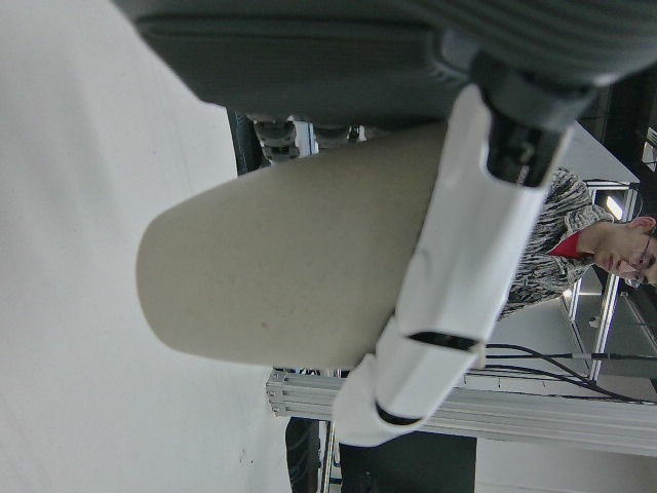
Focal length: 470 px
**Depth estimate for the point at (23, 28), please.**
Around 11.5 in

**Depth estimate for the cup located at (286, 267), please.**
Around 4.5 in

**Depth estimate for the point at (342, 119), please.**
Around 4.3 in

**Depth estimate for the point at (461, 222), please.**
Around 3.2 in

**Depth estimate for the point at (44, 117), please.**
Around 12.2 in

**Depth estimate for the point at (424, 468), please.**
Around 43.3 in

